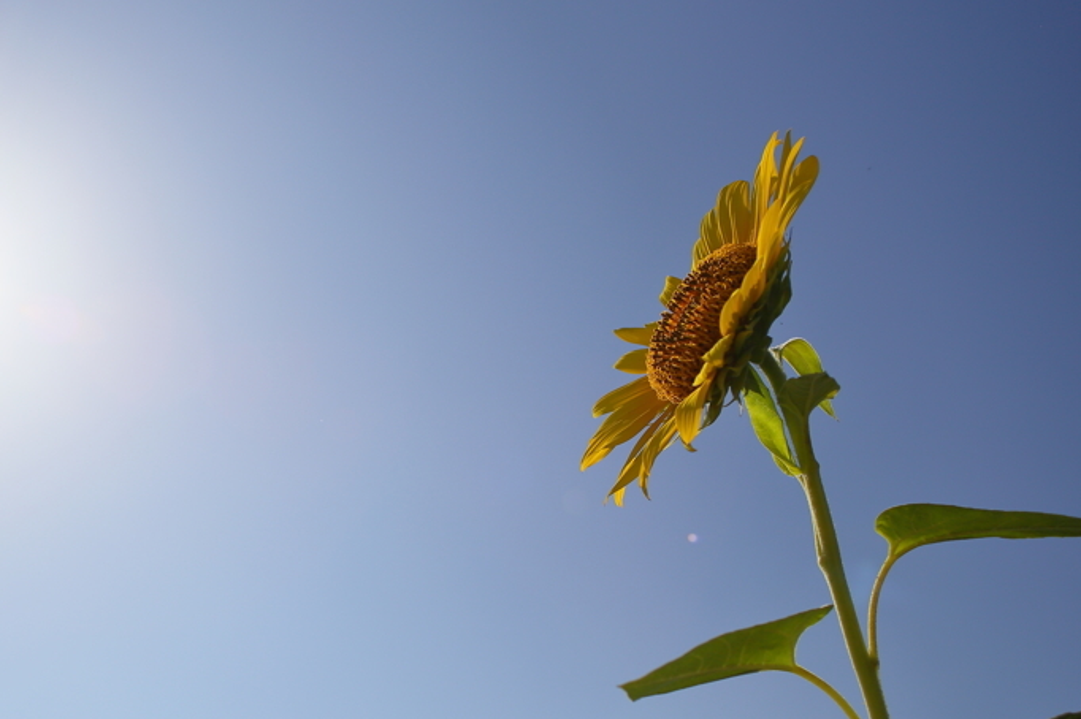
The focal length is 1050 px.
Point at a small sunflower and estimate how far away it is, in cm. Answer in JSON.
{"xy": [707, 319], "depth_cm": 39.0}
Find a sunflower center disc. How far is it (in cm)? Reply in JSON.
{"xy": [693, 320], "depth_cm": 39.5}
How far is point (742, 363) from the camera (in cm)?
34.5
